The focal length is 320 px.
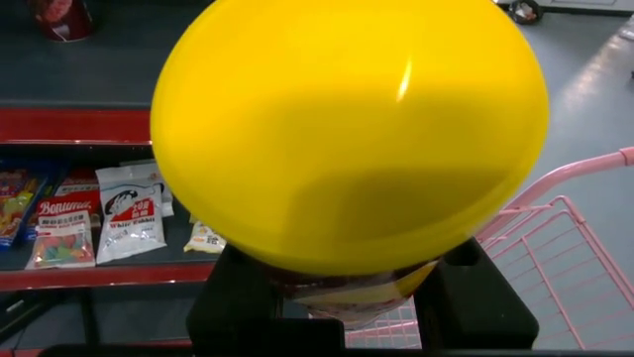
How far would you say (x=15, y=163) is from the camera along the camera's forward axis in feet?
2.587

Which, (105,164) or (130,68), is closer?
(130,68)

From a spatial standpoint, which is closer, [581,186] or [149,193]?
[149,193]

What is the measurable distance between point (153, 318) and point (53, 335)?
0.885 feet

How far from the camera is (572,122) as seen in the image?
2043mm

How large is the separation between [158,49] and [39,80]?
146mm

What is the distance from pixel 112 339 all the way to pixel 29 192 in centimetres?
47.8

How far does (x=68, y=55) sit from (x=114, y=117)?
0.156m

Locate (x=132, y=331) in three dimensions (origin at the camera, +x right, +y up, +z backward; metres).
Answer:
(-0.538, -0.440, -0.961)

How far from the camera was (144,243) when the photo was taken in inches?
27.56

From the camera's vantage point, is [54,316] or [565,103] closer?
[54,316]

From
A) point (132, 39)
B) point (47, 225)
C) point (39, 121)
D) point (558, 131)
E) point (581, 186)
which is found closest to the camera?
point (39, 121)

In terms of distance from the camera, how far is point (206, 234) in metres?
0.712

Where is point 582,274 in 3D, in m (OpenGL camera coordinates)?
(1.115, -0.380, -1.349)

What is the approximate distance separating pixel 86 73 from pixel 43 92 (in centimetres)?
5.4

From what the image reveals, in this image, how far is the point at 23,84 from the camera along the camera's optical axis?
1.268 ft

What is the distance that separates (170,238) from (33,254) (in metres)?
0.268

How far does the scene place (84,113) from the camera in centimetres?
36.8

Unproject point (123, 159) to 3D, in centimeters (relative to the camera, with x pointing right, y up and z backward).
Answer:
(-49.4, 6.0, -83.8)

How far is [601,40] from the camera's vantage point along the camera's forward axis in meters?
2.917

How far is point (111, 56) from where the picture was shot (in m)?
0.442

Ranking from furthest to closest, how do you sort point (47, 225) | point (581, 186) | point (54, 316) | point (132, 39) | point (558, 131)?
point (558, 131) → point (581, 186) → point (54, 316) → point (47, 225) → point (132, 39)

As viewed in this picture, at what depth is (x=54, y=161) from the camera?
0.803 meters
